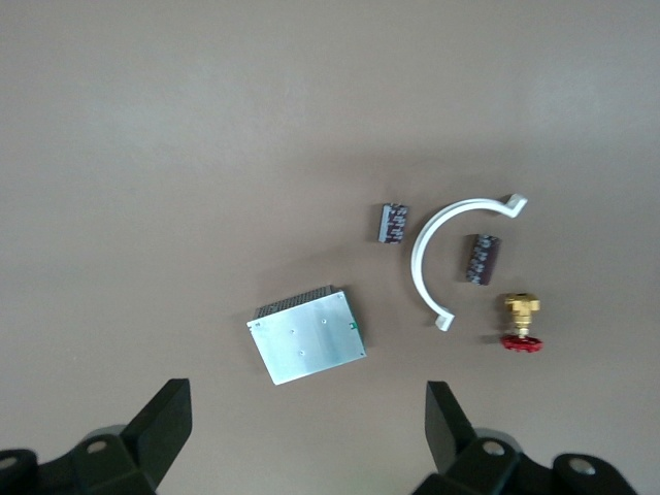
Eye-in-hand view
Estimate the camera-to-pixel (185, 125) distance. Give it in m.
0.477m

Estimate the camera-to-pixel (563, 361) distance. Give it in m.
0.580m

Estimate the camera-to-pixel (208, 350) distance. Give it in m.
0.557m

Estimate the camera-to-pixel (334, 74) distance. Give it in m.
0.467m

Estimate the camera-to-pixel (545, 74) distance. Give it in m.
0.474m

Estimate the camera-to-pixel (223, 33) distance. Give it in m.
0.452m

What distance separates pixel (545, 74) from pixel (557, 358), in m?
0.389m

